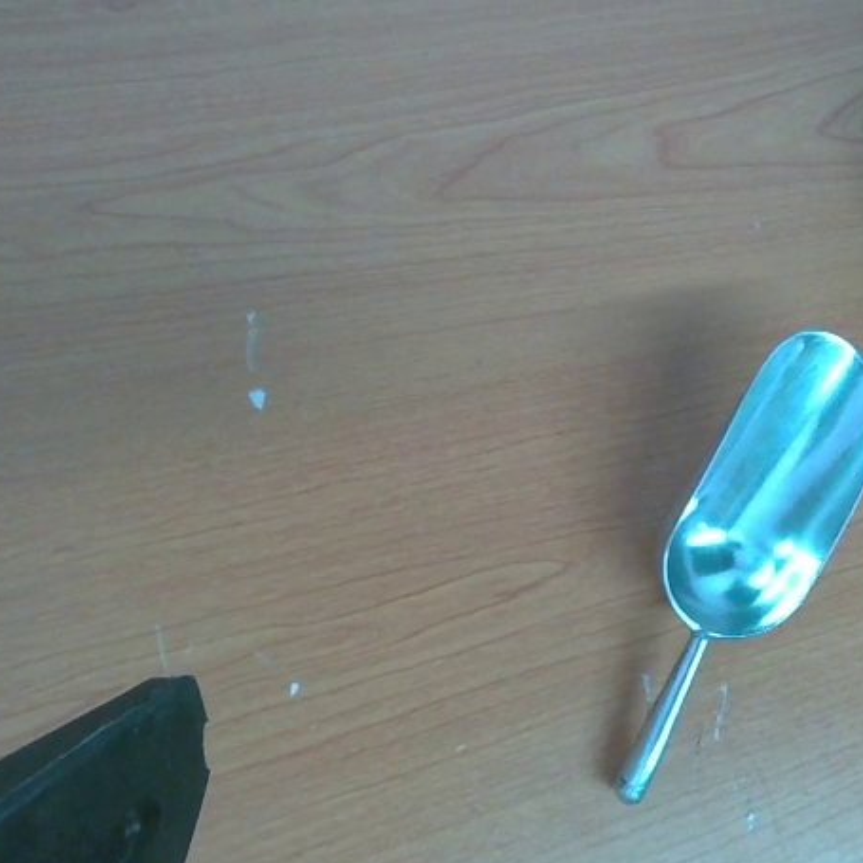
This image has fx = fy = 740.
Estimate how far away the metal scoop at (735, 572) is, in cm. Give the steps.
True size: about 17.8 cm
Edges: (618, 791), (854, 350)
Apparent size = sqrt((854 - 618)^2 + (791 - 350)^2) = 500 px
Distance from the camera = focal length * true size / apparent size = 740 * 17.8 / 500 = 26.3 cm
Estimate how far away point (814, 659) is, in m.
0.299
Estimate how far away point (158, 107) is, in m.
0.299
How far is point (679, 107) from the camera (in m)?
0.353
